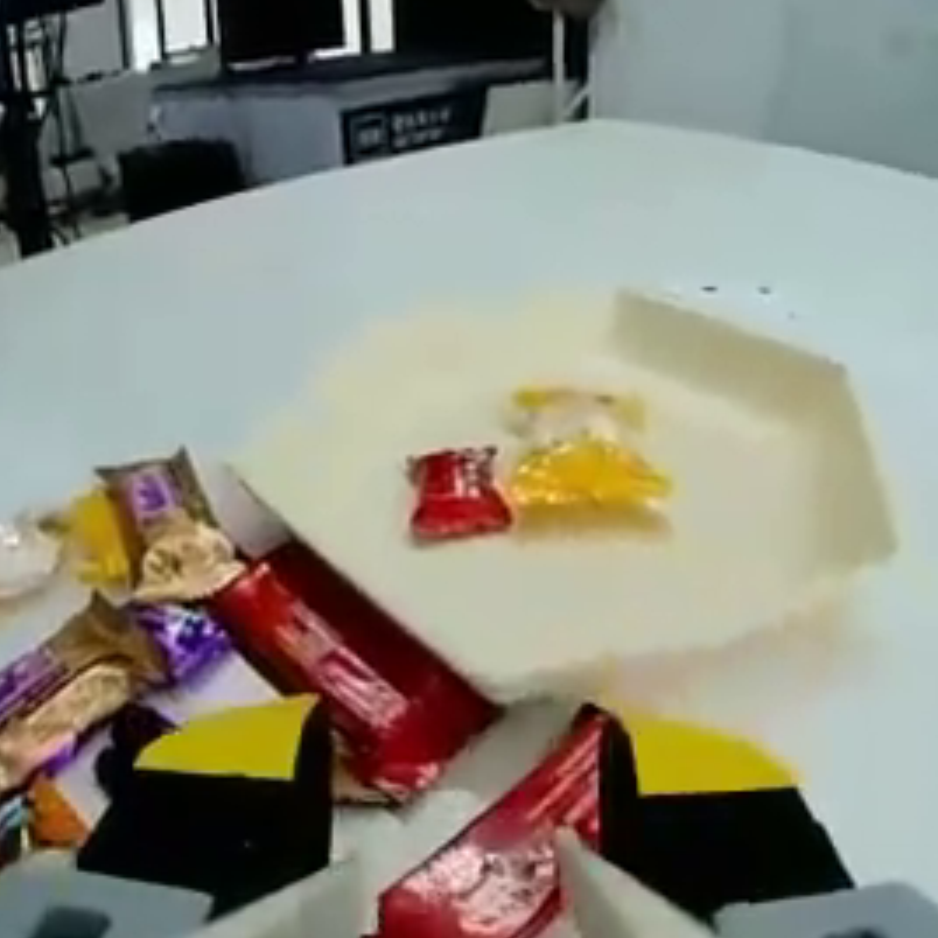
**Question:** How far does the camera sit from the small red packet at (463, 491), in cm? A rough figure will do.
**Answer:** 23 centimeters.

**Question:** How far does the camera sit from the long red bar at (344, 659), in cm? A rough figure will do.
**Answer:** 17 centimeters.

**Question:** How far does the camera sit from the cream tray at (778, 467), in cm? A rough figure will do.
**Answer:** 25 centimeters.

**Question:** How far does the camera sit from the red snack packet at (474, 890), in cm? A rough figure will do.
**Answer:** 12 centimeters.

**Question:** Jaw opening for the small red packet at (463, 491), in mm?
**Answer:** 29 millimeters.

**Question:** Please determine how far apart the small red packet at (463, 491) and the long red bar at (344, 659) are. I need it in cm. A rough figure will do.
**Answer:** 7 centimeters.

